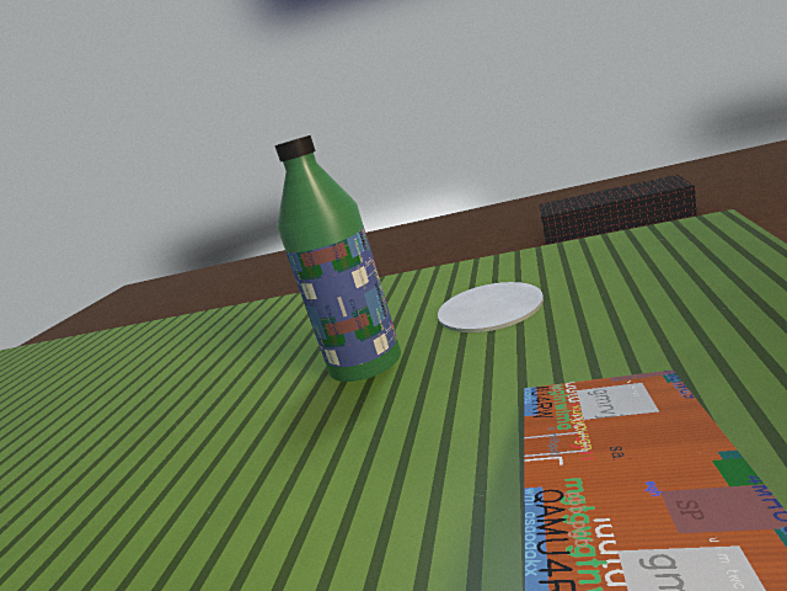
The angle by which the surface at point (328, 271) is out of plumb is 0 degrees.
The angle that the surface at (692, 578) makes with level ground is 12 degrees.
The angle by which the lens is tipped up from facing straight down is 70 degrees.
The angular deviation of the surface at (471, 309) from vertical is 90 degrees.
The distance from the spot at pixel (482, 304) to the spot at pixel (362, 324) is 143 millimeters.
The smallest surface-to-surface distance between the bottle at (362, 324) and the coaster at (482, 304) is 50 millimeters.
